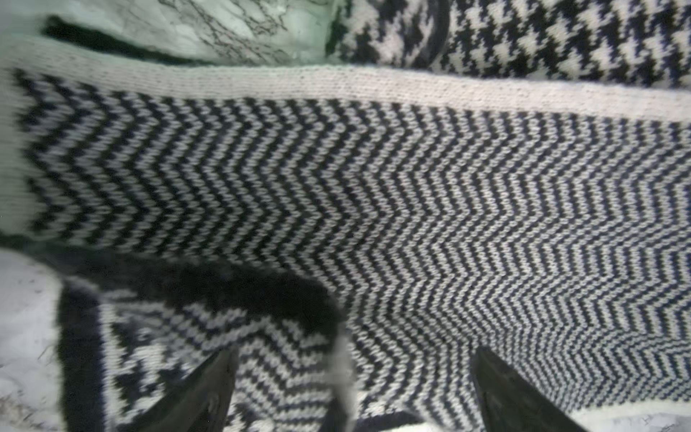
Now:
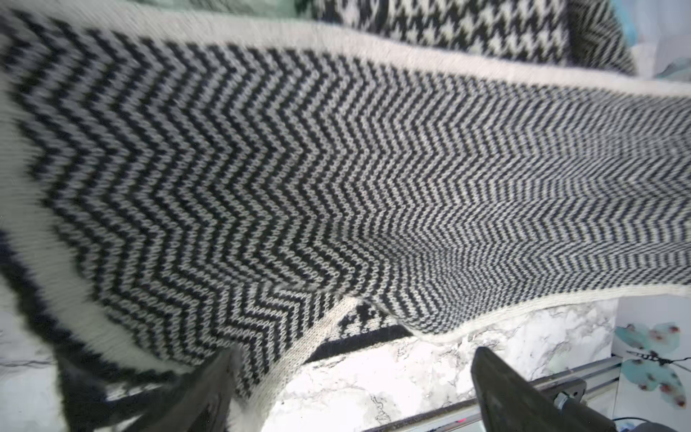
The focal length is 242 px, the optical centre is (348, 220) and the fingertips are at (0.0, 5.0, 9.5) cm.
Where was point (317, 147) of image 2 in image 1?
[339, 211]
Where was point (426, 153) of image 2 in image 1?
[489, 213]
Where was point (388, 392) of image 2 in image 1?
out of view
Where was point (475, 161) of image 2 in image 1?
[554, 222]
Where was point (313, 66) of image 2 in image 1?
[337, 117]
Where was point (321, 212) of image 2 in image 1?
[341, 283]
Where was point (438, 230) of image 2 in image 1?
[497, 304]
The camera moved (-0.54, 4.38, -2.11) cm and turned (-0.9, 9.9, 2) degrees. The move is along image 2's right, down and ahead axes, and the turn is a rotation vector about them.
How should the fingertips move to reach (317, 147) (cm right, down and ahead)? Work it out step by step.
Match in image 1: (339, 211)
Lens distortion: small
With the camera's turn undone = (339, 211) rotated by (0.9, -9.9, -2) degrees = (296, 208)
Parallax in y = 208 - 147 = 61 px
Pixels from centre = 208 - 220 = -12 px
Depth = (focal length · move down - pixels from centre · move ahead) / parallax = (242 · 4.38 - (-12) · (-2.11)) / 61 = (1059.96 - 25.32) / 61 = 1034.64 / 61 = 17.0 cm
Right of the camera ≈ -2.2 cm
Down from the camera ≈ -4.8 cm
From the fingertips = (right, down, depth) - fingertips = (-2.2, -4.8, 17.0) - (0.0, 5.0, 9.5) = (-2.2, -9.8, 7.5) cm
If I closed now, would that point be between the fingertips? no
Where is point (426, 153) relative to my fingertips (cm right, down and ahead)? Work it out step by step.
Match in image 1: (489, 213)
Lens distortion: small
With the camera's turn undone = (489, 213) rotated by (0.9, -9.9, -2) degrees = (437, 206)
Parallax in y = 206 - 153 = 53 px
Pixels from centre = 206 - 220 = -14 px
Depth = (focal length · move down - pixels from centre · move ahead) / parallax = (242 · 4.38 - (-14) · (-2.11)) / 53 = (1059.96 - 29.54) / 53 = 1030.42 / 53 = 19.4 cm
Right of the camera ≈ 6.2 cm
Down from the camera ≈ -5.0 cm
From the fingertips = (right, down, depth) - fingertips = (6.2, -5.0, 19.4) - (0.0, 5.0, 9.5) = (6.2, -10.0, 9.9) cm
If I closed now, would that point be between the fingertips? no
